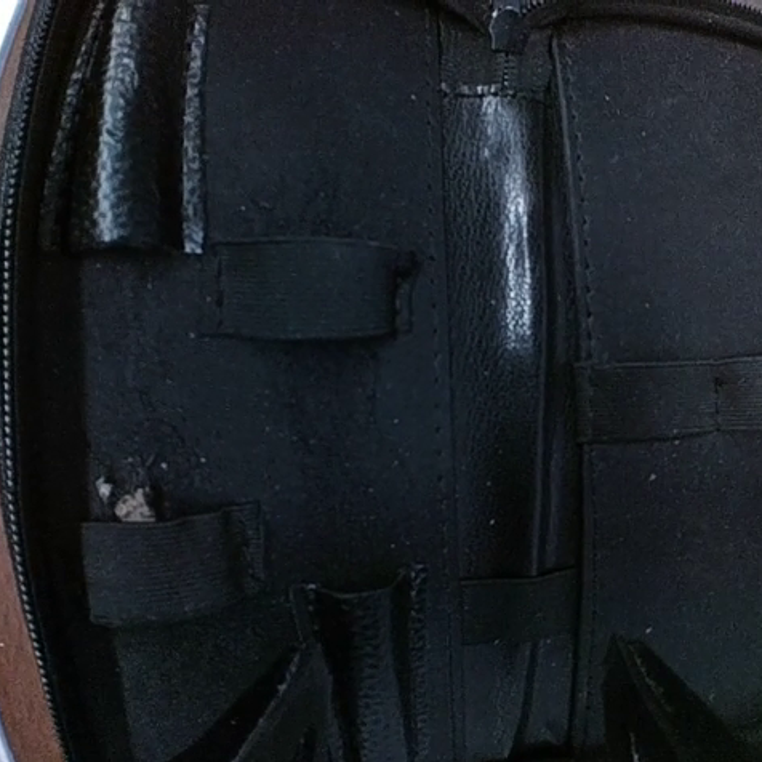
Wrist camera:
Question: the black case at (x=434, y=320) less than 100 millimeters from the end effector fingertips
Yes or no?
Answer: Yes.

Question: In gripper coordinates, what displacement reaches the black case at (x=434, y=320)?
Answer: Left 7 millimeters, then up 54 millimeters, then forward 43 millimeters.

